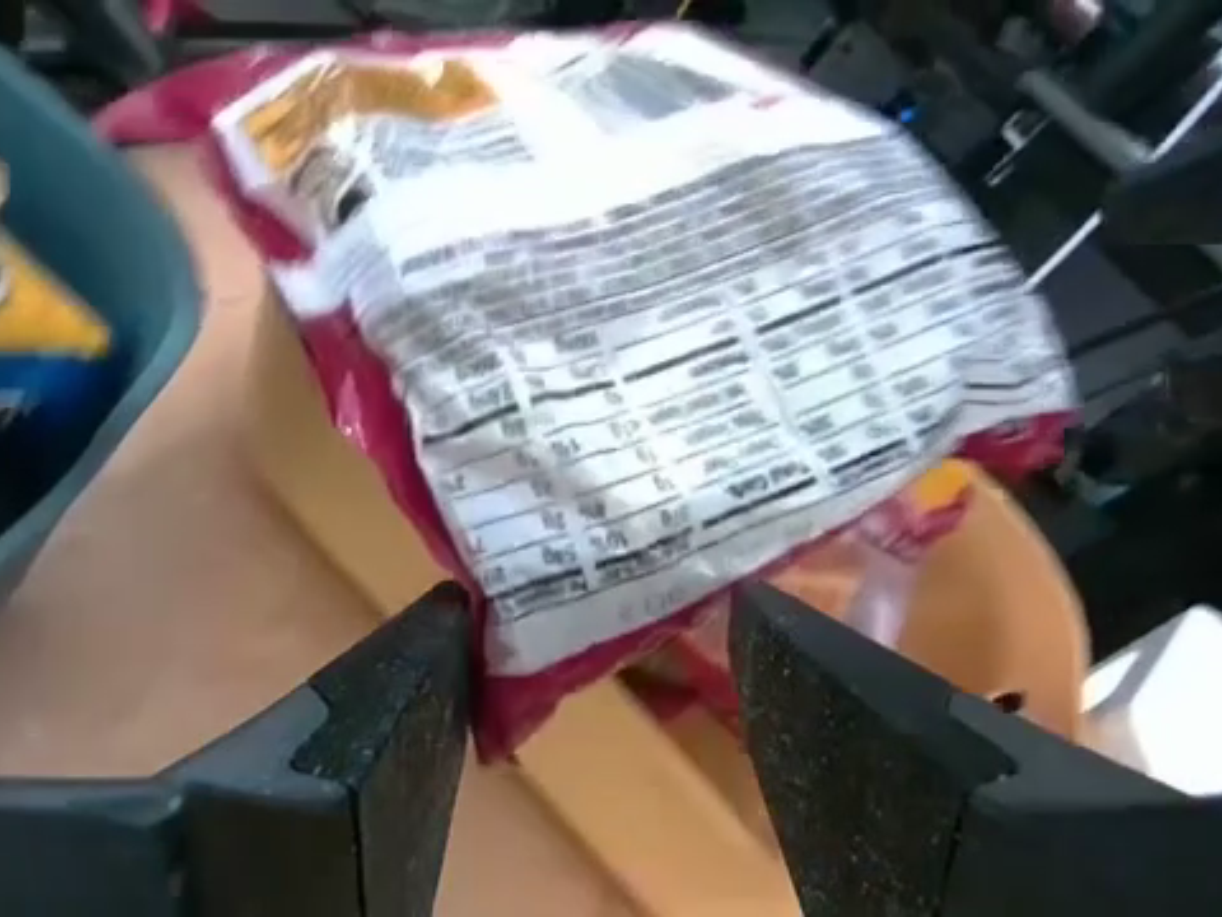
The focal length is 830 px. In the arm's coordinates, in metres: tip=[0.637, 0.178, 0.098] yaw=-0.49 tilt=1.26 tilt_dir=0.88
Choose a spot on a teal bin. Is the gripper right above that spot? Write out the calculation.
Teal bin: at (82, 332)
Going straight down, the gripper lands at: (598, 611)
Offset right in the picture ≈ -0.073 m
Offset up in the picture ≈ 0.020 m
Picture right, in the arm's axes = (cos(yaw), sin(yaw)) = (cos(-0.49), sin(-0.49)) = (0.882, -0.471)
Picture up, in the arm's axes = (-sin(yaw), cos(yaw)) = (0.471, 0.882)
Move = offset right × picture right + offset up × picture up = -0.073 × (0.882, -0.471) + 0.020 × (0.471, 0.882) = (-0.055, 0.052) m
Goal = tip + move = (0.637, 0.178) + (-0.055, 0.052) = (0.582, 0.230) m
Distance to move = √((-0.055)² + 0.052²) = 0.076 m
Lined up (within 0.02 m)? 0.076 ≥ 0.02, so no
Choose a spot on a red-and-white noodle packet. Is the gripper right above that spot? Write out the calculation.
Red-and-white noodle packet: at (642, 332)
Going straight down, the gripper lands at: (598, 611)
Offset right in the picture ≈ -0.006 m (measured in the arm's xy plane; from this camera angle, the point appears right of the landing spot)
Offset up in the picture ≈ 0.033 m
Picture right, in the arm's axes = (cos(yaw), sin(yaw)) = (cos(-0.49), sin(-0.49)) = (0.882, -0.471)
Picture up, in the arm's axes = (-sin(yaw), cos(yaw)) = (0.471, 0.882)
Move = offset right × picture right + offset up × picture up = -0.006 × (0.882, -0.471) + 0.033 × (0.471, 0.882) = (0.010, 0.032) m
Goal = tip + move = (0.637, 0.178) + (0.010, 0.032) = (0.647, 0.210) m
Distance to move = √(0.010² + 0.032²) = 0.034 m
Lined up (within 0.02 m)? 0.034 ≥ 0.02, so no
